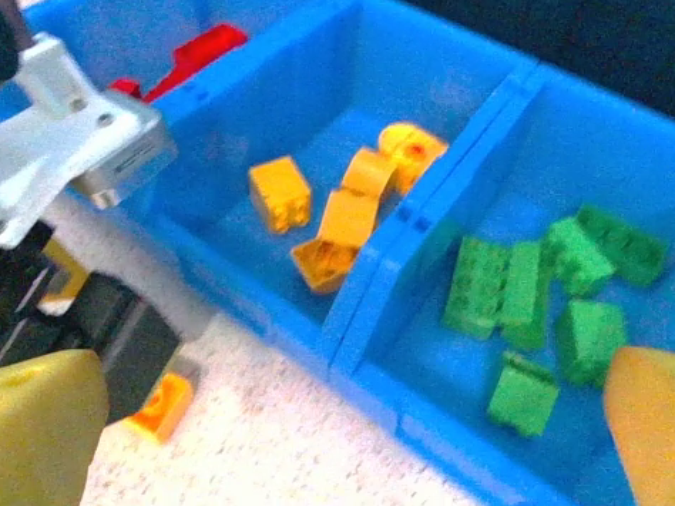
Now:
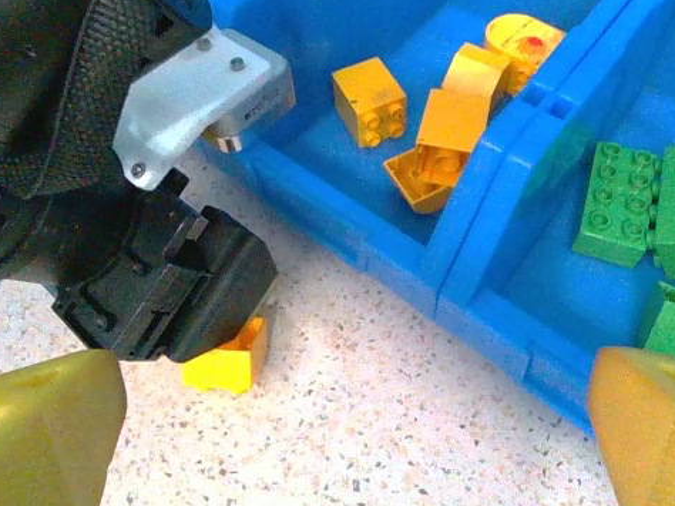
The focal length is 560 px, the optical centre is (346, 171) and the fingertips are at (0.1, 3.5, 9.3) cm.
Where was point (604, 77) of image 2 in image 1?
[459, 196]
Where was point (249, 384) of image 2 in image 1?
[167, 445]
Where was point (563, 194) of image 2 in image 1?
[434, 278]
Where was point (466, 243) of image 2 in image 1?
[352, 324]
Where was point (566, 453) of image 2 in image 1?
[429, 494]
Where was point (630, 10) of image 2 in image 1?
[480, 143]
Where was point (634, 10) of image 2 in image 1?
[483, 144]
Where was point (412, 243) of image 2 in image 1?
[310, 321]
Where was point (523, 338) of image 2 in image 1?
[393, 401]
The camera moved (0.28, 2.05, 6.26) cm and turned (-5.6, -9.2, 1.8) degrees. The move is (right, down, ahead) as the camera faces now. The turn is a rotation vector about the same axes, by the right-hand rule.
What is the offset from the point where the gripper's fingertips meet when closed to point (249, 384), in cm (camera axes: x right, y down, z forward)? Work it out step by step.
In image 1: (167, 445)
Lens distortion: small
With the camera's turn undone = (167, 445) rotated by (5.6, 9.2, -1.8) degrees = (274, 376)
Shift in x = 274 - 249 = 25 px
Pixels from centre = 274 - 346 = -72 px
Depth = (focal length * move right - pixels from centre * move ahead) / shift = (560 * 0.28 - (-72) * 6.26) / 25 = (156.8 - (-450.72)) / 25 = 607.52 / 25 = 24.3 cm
Right of the camera = (x - centre x) * depth / focal length = (249 - 346) * 24.3 / 560 = -4.2 cm
Down from the camera = (y - centre y) * depth / focal length = (384 - 171) * 24.3 / 560 = 9.2 cm
Offset = (right, down, depth) - fingertips = (-4.2, 9.2, 24.3) - (0.1, 3.5, 9.3) = (-4.3, 5.7, 15.0) cm
If I closed now, would that point be between the fingertips? no
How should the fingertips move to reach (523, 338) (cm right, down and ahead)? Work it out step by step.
In image 1: (393, 401)
Lens distortion: small
With the camera's turn undone = (393, 401) rotated by (5.6, 9.2, -1.8) degrees = (489, 342)
Shift in x = 489 - 523 = -34 px
Pixels from centre = 489 - 346 = 143 px
Depth = (focal length * move right - pixels from centre * move ahead) / shift = (560 * 0.28 - 143 * 6.26) / (-34) = (156.8 - 895.18) / (-34) = -738.38 / (-34) = 21.7 cm
Right of the camera = (x - centre x) * depth / focal length = (523 - 346) * 21.7 / 560 = 6.9 cm
Down from the camera = (y - centre y) * depth / focal length = (338 - 171) * 21.7 / 560 = 6.5 cm
Offset = (right, down, depth) - fingertips = (6.9, 6.5, 21.7) - (0.1, 3.5, 9.3) = (6.8, 3.0, 12.4) cm
If I closed now, would that point be between the fingertips? no
